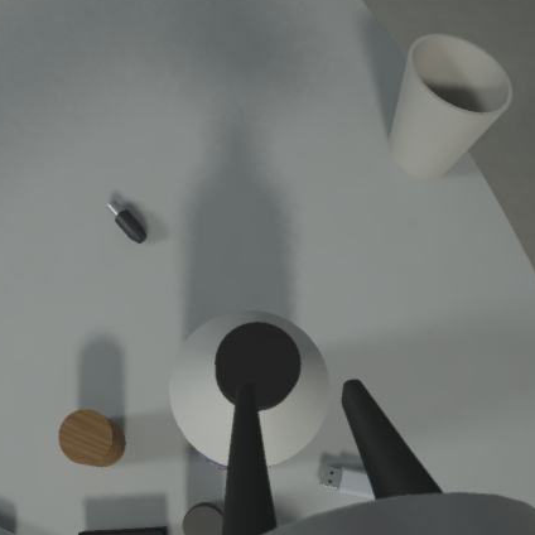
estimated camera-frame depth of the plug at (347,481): 29.1 cm
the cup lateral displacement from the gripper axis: right: 12.9 cm
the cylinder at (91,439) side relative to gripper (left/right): left
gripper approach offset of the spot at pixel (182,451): 14.2 cm
